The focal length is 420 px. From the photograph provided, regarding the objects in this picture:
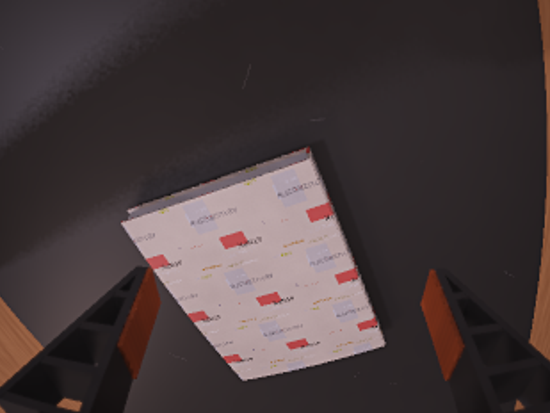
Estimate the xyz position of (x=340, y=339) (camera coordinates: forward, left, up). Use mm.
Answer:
(292, -46, -98)

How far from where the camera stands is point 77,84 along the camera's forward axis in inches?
7.95

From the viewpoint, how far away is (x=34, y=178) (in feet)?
0.773

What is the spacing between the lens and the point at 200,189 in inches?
9.24

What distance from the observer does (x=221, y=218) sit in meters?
0.231

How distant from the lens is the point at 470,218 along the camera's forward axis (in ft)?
0.822

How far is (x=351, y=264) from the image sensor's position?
0.250 m

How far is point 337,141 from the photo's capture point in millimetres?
220

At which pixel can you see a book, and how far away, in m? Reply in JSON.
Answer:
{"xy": [260, 267], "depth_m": 0.251}

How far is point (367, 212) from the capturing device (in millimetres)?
246

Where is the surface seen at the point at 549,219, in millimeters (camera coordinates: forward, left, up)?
(256, -197, -17)
